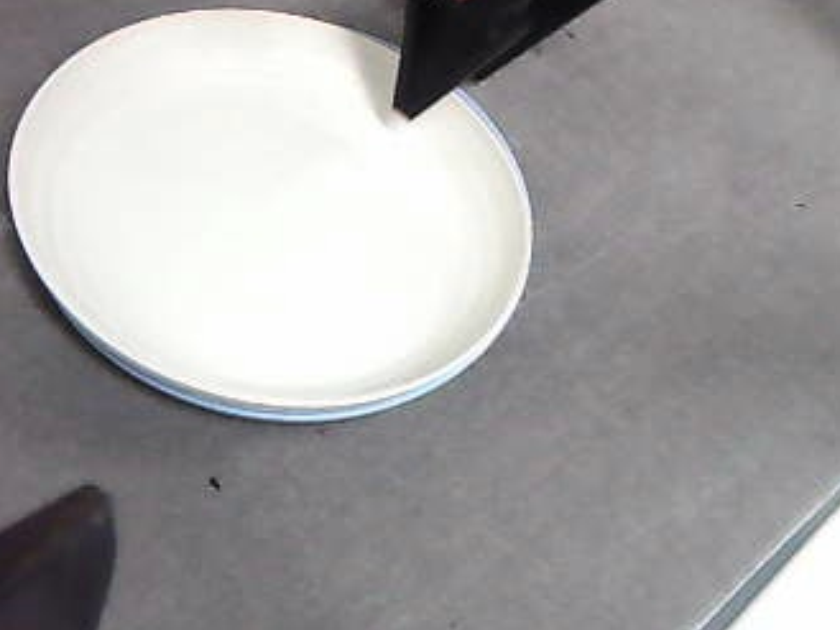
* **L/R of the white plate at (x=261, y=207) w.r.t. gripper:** Left.
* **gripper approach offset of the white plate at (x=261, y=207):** 355 millimeters.
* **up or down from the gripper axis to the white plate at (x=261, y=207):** Down.
